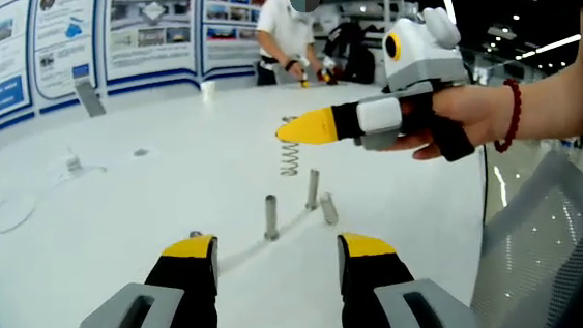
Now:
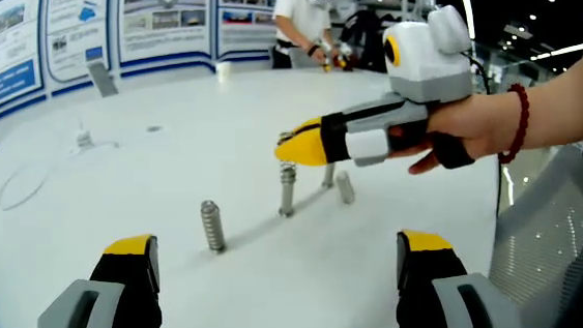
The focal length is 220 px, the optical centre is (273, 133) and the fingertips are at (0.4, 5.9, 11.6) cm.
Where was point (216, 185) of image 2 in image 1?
[205, 210]
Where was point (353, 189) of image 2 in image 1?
[336, 210]
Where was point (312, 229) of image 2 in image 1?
[297, 250]
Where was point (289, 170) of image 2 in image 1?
[271, 197]
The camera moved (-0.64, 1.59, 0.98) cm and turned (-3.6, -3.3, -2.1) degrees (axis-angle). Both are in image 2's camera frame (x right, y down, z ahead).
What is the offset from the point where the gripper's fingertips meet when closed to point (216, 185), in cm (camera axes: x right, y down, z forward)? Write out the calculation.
Same point in image 1: (205, 210)
Lens distortion: small
Without the rotation = (205, 210) rotated by (3.6, 3.3, 2.1) degrees = (217, 192)
Disparity in y = 192 - 185 = 7 px, too small to triangulate
Depth ≈ 27.7 cm
Right of the camera ≈ -7.4 cm
Down from the camera ≈ 6.8 cm
Offset = (right, down, depth) - fingertips = (-7.4, 6.8, 27.7) - (0.4, 5.9, 11.6) = (-7.8, 0.9, 16.1) cm
Would closing now pinch that exact spot? no
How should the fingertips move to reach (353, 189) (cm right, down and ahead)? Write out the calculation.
Same point in image 1: (336, 210)
Lens distortion: small
Without the rotation = (336, 210) rotated by (3.6, 3.3, 2.1) degrees = (346, 198)
Disparity in y = 198 - 189 = 9 px, too small to triangulate
Depth ≈ 25.8 cm
Right of the camera ≈ 10.1 cm
Down from the camera ≈ 7.1 cm
Offset = (right, down, depth) - fingertips = (10.1, 7.1, 25.8) - (0.4, 5.9, 11.6) = (9.7, 1.2, 14.2) cm
Would closing now pinch that exact spot? no
